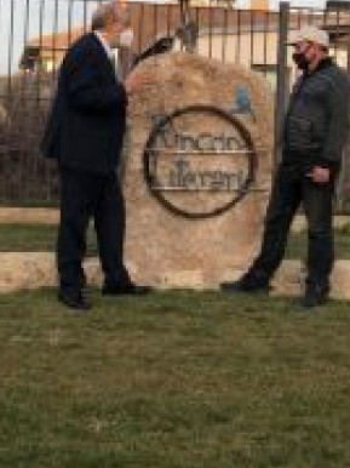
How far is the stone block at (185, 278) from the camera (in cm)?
776.2
